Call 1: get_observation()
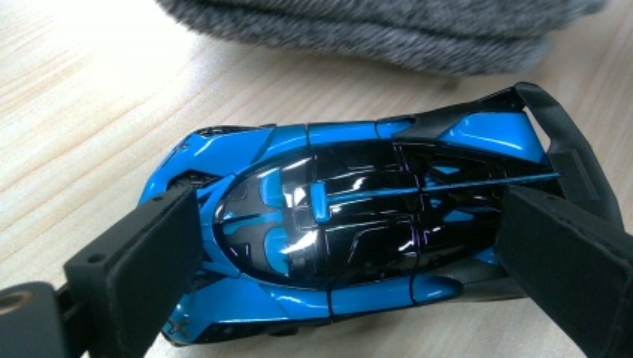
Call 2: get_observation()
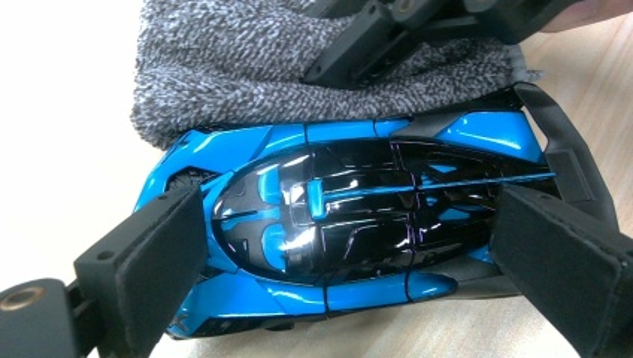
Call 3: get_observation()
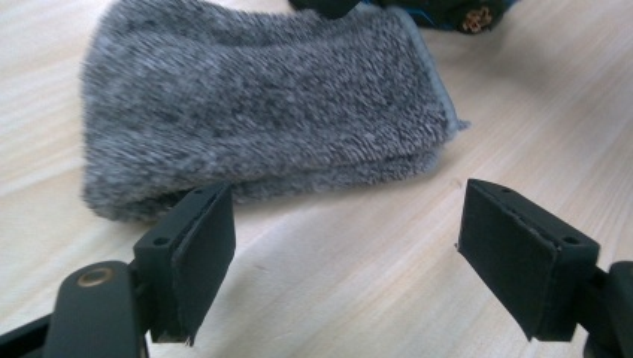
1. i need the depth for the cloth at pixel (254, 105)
Depth: 13.0 centimetres.
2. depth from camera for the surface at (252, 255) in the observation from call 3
About 13.2 centimetres from the camera.
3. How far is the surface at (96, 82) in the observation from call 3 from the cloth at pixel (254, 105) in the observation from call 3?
Estimated: 6.1 centimetres.
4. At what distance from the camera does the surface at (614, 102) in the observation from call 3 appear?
Estimated at 20.2 centimetres.
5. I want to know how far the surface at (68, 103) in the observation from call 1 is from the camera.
Roughly 13.9 centimetres from the viewpoint.
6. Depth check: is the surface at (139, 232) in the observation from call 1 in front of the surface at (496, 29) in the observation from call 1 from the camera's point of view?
Yep
